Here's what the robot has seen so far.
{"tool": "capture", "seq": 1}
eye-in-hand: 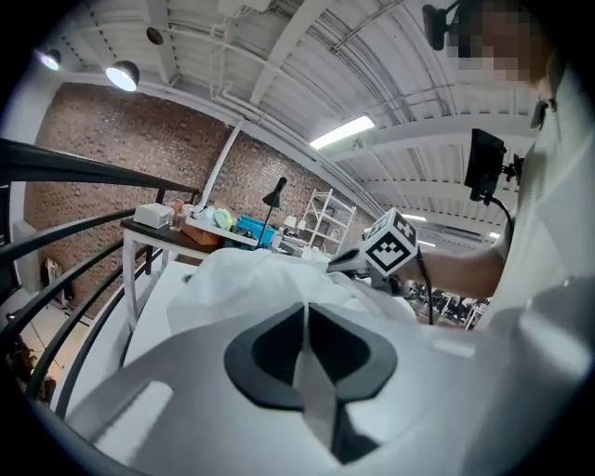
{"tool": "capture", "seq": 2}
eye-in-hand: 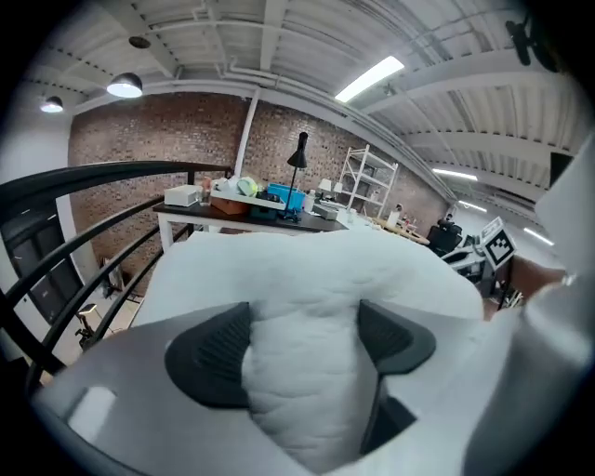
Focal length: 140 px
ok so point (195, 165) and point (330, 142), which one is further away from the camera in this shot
point (330, 142)
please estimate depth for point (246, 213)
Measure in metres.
0.7
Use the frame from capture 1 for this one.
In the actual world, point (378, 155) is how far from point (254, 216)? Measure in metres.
2.9
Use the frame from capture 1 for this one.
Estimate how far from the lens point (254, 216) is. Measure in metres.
2.9
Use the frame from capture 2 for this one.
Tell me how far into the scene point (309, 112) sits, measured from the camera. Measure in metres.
2.3
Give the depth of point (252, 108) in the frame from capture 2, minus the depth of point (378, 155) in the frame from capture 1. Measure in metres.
-0.6
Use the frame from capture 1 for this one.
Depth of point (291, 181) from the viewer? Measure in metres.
3.1
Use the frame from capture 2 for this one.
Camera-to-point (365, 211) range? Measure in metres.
3.6
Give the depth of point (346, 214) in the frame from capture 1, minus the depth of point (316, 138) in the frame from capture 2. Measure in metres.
1.6
